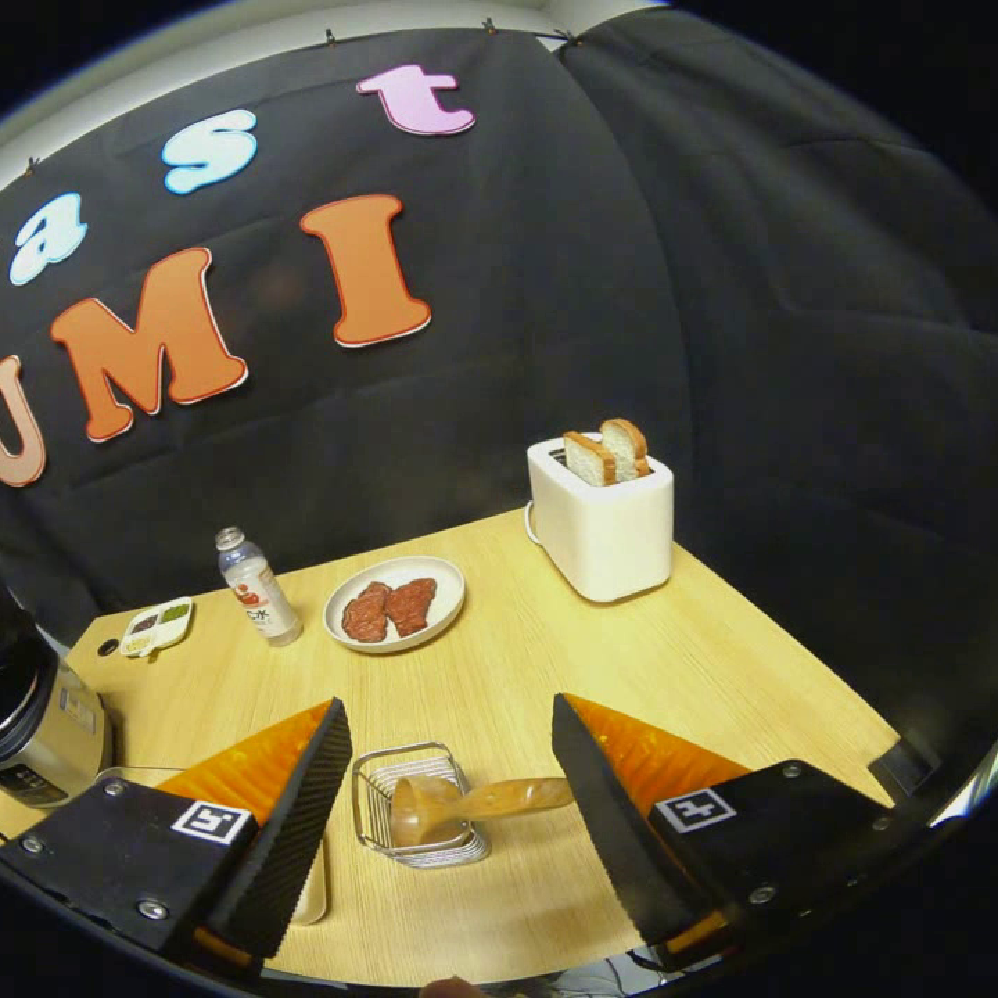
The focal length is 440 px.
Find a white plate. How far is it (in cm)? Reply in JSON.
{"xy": [419, 566], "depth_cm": 65.8}
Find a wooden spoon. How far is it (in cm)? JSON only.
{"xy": [431, 808], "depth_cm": 20.5}
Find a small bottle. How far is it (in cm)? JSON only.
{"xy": [247, 573], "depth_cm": 53.1}
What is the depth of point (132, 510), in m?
0.738
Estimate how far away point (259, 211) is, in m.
0.530
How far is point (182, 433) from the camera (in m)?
0.689
